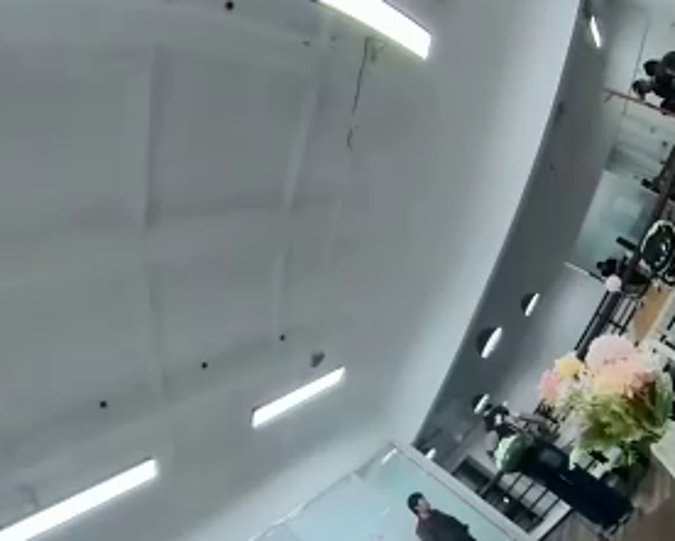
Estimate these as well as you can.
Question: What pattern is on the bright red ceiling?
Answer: The ceiling is whitish-grey, not red.

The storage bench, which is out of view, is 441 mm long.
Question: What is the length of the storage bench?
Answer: The storage bench is 441 mm long.

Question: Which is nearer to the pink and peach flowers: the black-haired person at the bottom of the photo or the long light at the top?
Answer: the black-haired person

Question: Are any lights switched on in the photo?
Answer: Yes, several lights are glowing.

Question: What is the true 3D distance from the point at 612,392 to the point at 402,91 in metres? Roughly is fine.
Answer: 3.8

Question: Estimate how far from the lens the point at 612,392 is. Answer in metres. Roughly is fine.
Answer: 0.4

